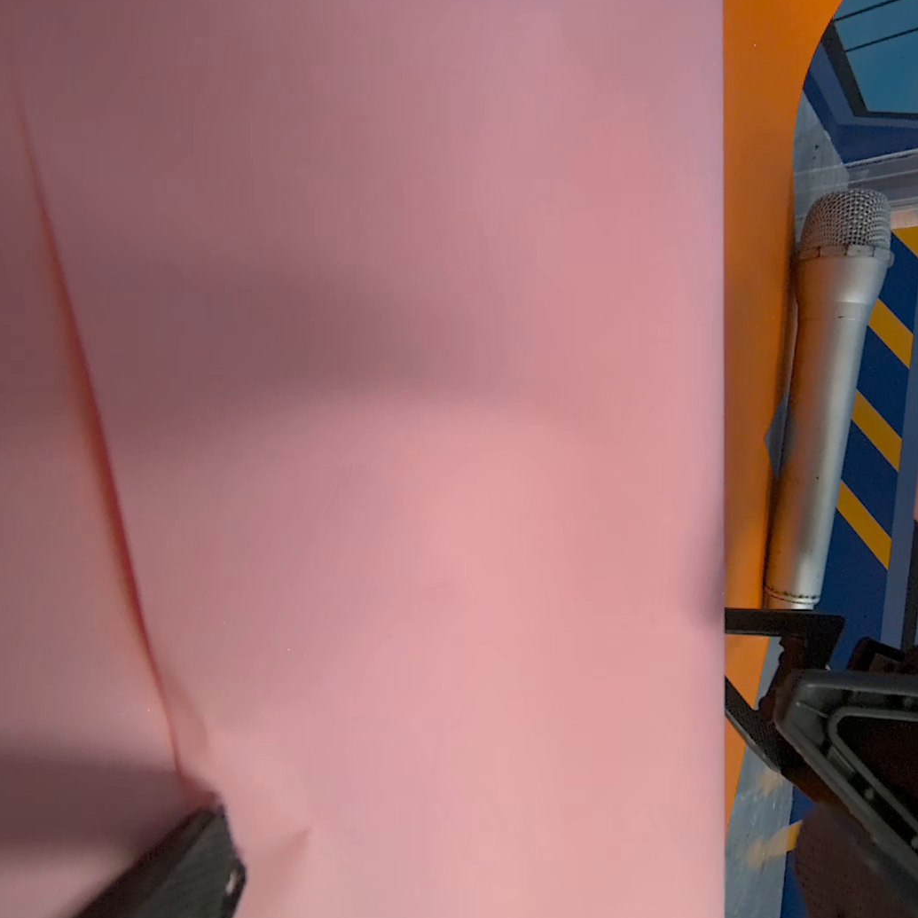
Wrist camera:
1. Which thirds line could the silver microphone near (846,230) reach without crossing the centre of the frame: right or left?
right
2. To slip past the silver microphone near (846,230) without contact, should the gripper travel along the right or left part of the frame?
left
